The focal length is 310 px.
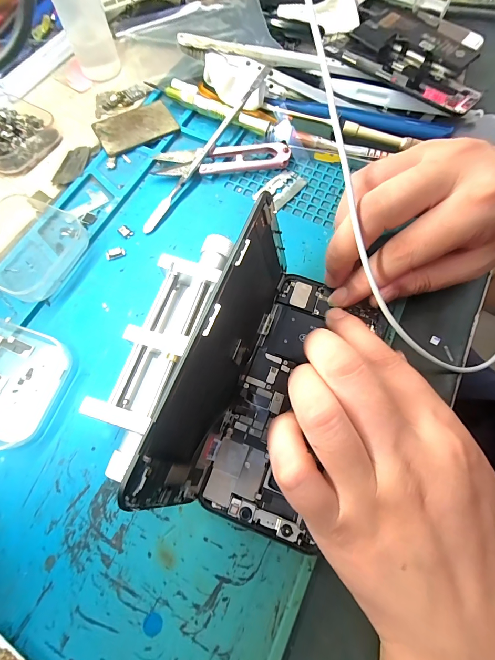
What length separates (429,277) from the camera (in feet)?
0.572

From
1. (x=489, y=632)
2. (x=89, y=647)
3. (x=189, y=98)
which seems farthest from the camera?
(x=189, y=98)

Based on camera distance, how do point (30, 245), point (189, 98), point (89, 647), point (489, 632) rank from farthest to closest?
1. point (189, 98)
2. point (30, 245)
3. point (89, 647)
4. point (489, 632)

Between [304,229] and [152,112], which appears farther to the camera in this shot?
[152,112]

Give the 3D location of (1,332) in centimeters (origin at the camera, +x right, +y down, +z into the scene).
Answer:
(-14.6, 0.1, 18.3)

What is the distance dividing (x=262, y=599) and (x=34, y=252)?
0.239 meters

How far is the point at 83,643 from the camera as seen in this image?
138mm

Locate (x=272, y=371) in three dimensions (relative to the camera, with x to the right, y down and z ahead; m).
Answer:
(0.015, 0.024, 0.177)

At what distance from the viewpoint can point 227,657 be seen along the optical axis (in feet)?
0.449

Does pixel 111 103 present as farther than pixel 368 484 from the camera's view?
Yes

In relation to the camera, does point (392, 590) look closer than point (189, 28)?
Yes

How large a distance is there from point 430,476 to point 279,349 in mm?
93

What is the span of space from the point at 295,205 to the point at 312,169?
37 millimetres

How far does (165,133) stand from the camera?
0.787 feet

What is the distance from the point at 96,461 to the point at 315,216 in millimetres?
209

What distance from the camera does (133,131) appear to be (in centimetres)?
23.9

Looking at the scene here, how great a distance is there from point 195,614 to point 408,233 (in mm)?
211

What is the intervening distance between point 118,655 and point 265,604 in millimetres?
69

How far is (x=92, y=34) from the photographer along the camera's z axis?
25.5cm

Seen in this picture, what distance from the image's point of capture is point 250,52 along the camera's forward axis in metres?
0.250

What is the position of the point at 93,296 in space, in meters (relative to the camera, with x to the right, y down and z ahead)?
(-0.100, -0.022, 0.199)

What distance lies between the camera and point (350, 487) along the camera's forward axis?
0.392ft

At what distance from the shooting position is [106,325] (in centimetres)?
19.2
